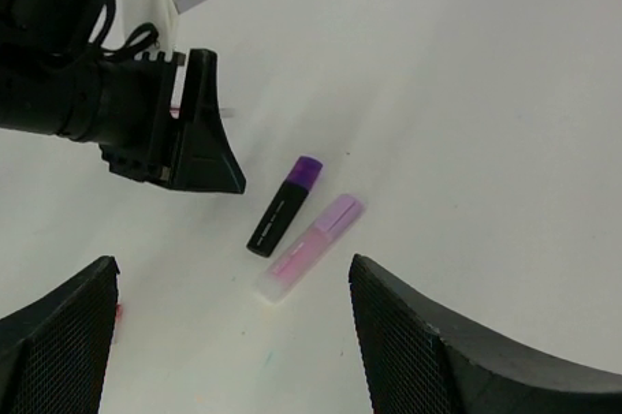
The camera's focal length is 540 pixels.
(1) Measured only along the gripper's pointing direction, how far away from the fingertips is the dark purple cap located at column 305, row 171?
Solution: Roughly 26.0 cm.
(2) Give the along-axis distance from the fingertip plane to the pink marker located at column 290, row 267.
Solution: Around 16.4 cm forward.
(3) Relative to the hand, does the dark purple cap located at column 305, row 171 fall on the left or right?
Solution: Right!
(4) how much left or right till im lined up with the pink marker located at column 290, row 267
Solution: I'd say 4.7 cm to the right.
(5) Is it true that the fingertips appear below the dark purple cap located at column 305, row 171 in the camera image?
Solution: Yes.
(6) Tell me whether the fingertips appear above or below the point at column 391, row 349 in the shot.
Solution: The fingertips appear above the point at column 391, row 349 in the shot.
